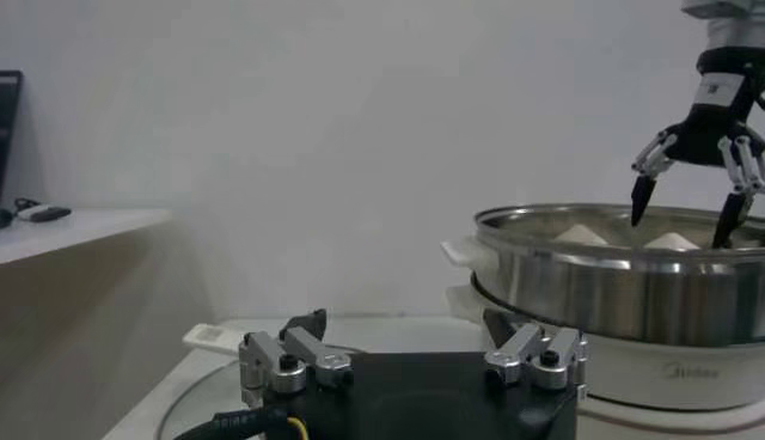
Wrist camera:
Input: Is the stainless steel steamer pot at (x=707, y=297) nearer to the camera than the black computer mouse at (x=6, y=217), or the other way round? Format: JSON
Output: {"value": "stainless steel steamer pot"}
